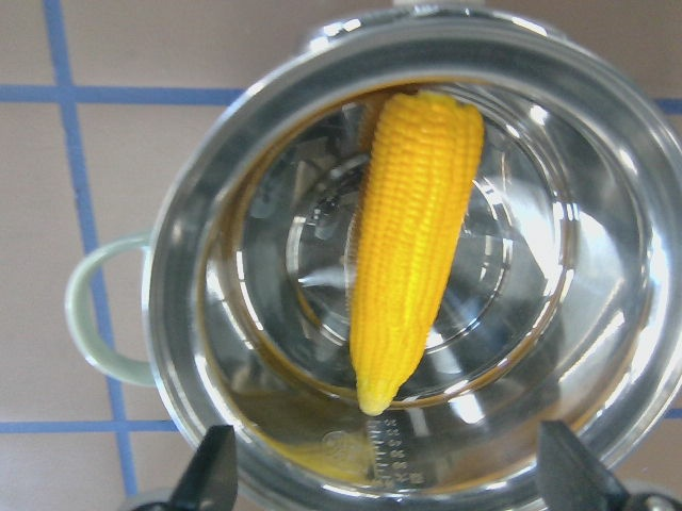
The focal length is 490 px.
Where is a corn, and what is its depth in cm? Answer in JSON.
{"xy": [427, 146], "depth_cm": 22.0}
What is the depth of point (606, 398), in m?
0.244
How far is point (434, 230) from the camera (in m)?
0.234
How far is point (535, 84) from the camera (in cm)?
19.0
